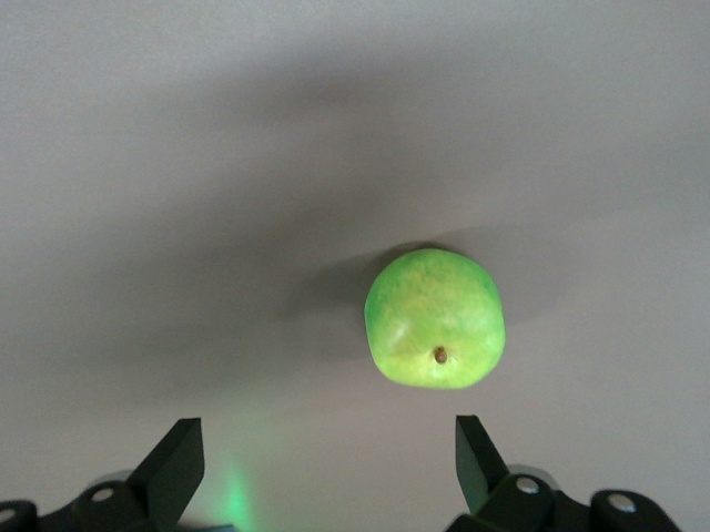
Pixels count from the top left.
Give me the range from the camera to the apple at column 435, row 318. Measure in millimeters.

It's about 218 mm away.

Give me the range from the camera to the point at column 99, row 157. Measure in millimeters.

It's about 235 mm away.

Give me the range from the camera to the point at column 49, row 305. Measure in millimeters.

It's about 291 mm away.

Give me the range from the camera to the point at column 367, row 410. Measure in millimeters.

It's about 355 mm away.

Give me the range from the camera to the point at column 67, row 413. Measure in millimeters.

It's about 353 mm away.

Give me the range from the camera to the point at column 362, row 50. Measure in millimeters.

It's about 208 mm away.

